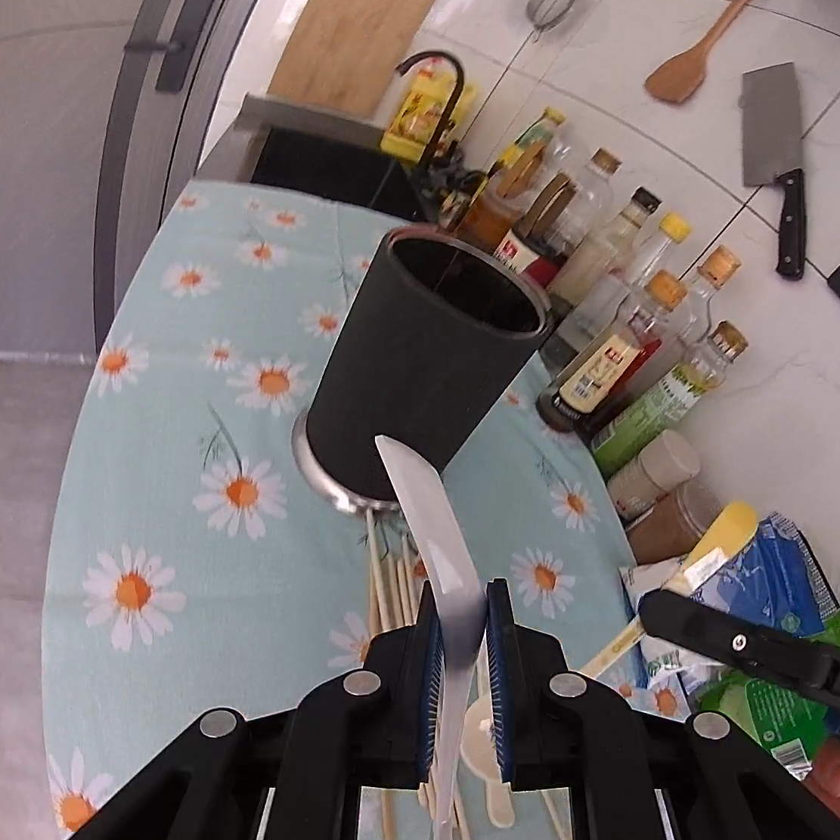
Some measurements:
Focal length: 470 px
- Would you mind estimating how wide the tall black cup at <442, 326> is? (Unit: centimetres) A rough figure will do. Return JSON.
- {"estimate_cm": 10}
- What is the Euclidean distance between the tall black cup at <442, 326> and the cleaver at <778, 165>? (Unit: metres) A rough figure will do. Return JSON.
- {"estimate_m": 0.43}
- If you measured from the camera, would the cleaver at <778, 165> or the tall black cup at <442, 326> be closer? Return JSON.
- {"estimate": "tall black cup"}
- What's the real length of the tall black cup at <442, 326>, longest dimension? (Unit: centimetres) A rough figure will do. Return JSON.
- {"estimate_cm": 19}
